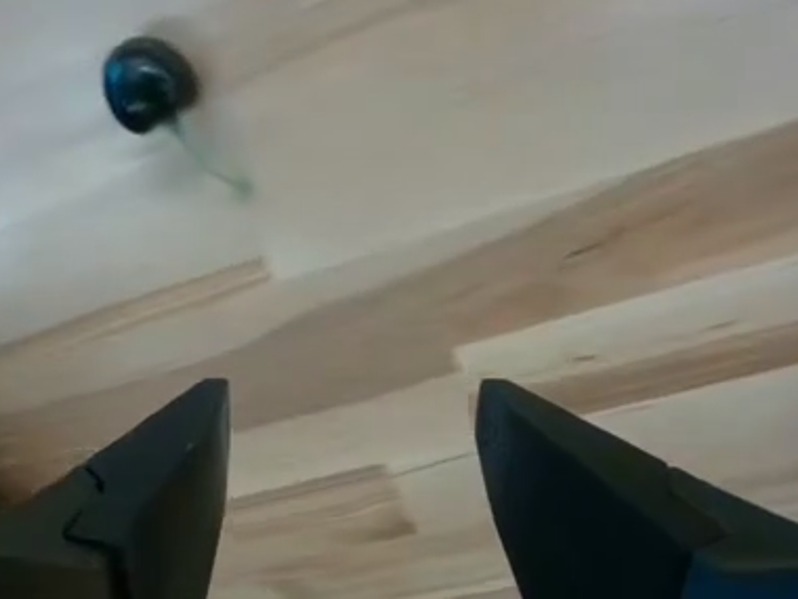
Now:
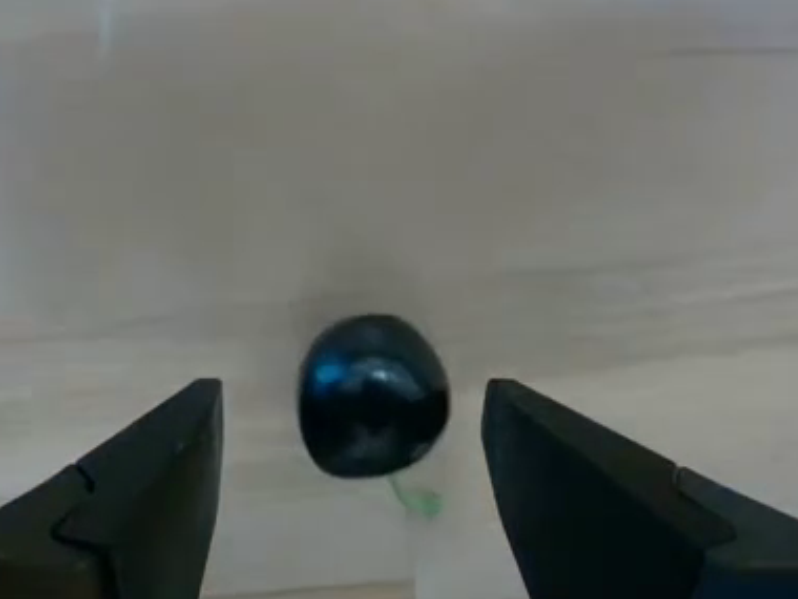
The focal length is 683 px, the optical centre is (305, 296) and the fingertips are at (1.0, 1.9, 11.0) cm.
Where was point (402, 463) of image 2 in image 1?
[165, 114]
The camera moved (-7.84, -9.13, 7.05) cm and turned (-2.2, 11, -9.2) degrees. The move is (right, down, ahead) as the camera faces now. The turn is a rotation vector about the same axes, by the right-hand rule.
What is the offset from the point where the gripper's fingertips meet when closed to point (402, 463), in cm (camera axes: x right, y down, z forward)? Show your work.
Same point in image 1: (165, 114)
Lens distortion: small
Without the rotation = (165, 114) rotated by (2.2, -11, 9.2) degrees = (55, 42)
Disparity in y = 42 - 463 = -421 px
Pixels from centre = 42 - 296 = -254 px
Depth = (focal length * move down - pixels from centre * move ahead) / disparity = (683 * (-9.13) - (-254) * 7.05) / (-421) = (-6235.79 - (-1790.7)) / (-421) = -4445.09 / (-421) = 10.6 cm
Right of the camera = (x - centre x) * depth / focal length = (402 - 305) * 10.6 / 683 = 1.5 cm
Down from the camera = (y - centre y) * depth / focal length = (463 - 296) * 10.6 / 683 = 2.6 cm
Offset = (right, down, depth) - fingertips = (1.5, 2.6, 10.6) - (1.0, 1.9, 11.0) = (0.5, 0.7, -0.4) cm
If I closed now, would that point be between the fingertips? yes
